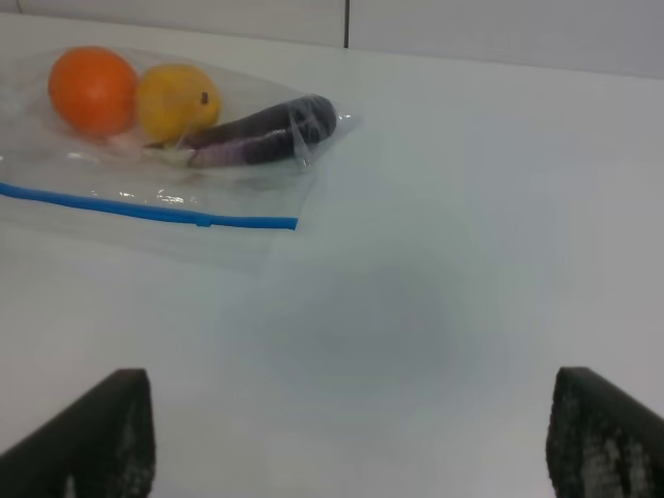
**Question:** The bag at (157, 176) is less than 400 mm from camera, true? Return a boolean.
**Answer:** False

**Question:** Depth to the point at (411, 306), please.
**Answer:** Close to 475 mm.

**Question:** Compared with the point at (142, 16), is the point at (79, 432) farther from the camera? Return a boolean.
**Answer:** False

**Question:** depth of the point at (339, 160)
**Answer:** Depth: 591 mm.

